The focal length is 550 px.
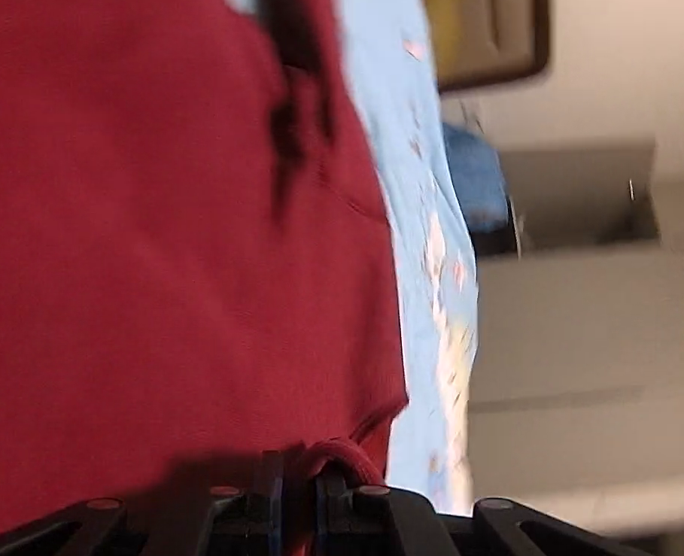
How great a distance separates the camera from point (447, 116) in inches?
107.75

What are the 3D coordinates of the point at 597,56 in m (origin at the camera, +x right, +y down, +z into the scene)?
(1.196, -1.050, 2.279)

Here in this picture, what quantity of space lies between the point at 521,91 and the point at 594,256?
994mm

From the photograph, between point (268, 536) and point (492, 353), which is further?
point (492, 353)

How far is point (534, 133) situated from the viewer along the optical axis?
9.194 ft

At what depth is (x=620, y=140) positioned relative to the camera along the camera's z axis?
2.79 m

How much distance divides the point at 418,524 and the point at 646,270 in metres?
3.18

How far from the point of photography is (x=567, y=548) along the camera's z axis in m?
0.08

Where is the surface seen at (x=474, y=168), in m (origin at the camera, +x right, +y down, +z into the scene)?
(0.651, -0.540, 2.666)

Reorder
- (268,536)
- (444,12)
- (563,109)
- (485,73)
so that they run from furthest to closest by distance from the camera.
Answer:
(563,109), (485,73), (444,12), (268,536)

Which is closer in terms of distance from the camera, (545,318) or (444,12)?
(444,12)

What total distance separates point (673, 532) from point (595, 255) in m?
1.88

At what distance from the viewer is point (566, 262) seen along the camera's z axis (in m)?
2.89

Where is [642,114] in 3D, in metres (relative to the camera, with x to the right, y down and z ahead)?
(1.602, -0.896, 2.588)

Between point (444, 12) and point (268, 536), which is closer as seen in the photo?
point (268, 536)

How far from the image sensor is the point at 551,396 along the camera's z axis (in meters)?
2.64

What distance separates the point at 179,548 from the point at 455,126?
2892 millimetres

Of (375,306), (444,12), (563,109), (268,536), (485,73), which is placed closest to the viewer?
(268,536)

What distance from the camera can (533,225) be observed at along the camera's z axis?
3.55 m

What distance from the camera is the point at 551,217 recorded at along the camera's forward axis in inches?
135.83

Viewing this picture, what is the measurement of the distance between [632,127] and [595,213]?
821 millimetres

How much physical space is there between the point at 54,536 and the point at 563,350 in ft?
9.55

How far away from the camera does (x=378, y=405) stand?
300mm
